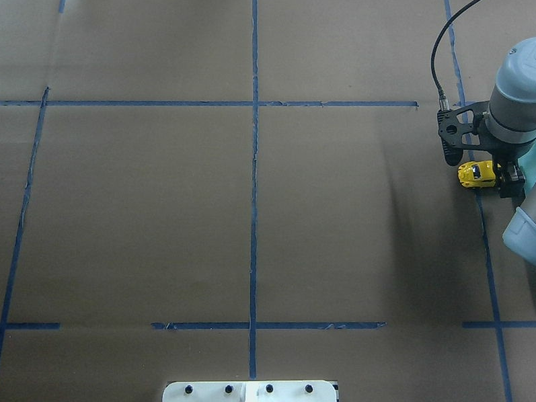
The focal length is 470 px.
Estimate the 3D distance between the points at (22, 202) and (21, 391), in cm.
30.3
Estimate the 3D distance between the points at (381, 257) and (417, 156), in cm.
20.2
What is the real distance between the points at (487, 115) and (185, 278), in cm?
52.7
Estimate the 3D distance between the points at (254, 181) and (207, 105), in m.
0.176
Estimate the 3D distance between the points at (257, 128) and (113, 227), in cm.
31.0
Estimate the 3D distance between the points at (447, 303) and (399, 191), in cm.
20.1
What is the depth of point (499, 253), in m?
0.800
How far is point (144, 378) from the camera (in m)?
0.730
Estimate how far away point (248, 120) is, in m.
0.885
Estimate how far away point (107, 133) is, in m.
0.872
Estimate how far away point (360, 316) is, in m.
0.764
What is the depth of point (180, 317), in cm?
76.2
